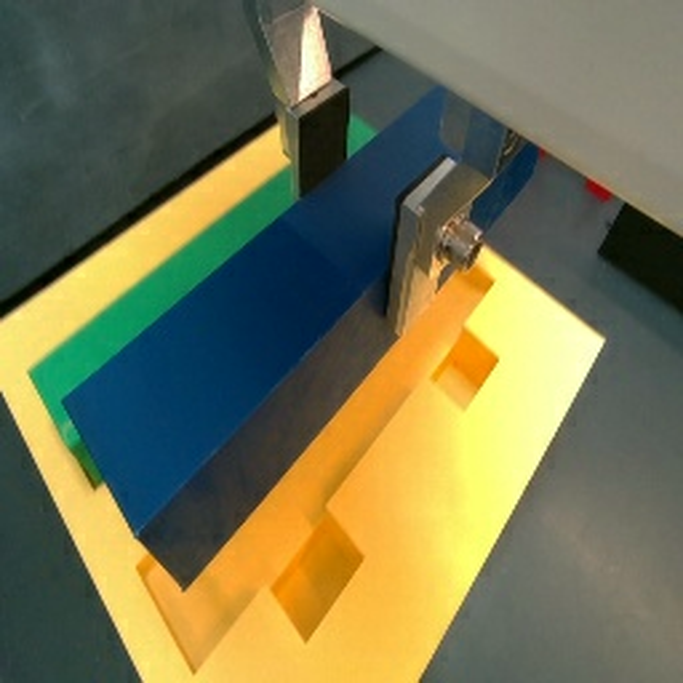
Prompt: The spot at 233,321 is how far from the camera?
Response: 11.5 cm

Prompt: What depth would a depth sensor at the camera report for the spot at 404,302?
Response: 12.2 cm

Prompt: Let me check the distance from the spot at 60,116 to the point near 508,508.
Response: 34.2 cm

Prompt: What's the additional depth of the point near 508,508 compared with the spot at 225,321?
Response: 6.2 cm

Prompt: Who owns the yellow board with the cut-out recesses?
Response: Can't tell from the photo.

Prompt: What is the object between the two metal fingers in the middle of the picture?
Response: It is a long blue rectangular block.

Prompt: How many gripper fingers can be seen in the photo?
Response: Two gripper fingers can be seen.

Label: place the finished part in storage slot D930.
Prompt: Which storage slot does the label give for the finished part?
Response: Slot D930.

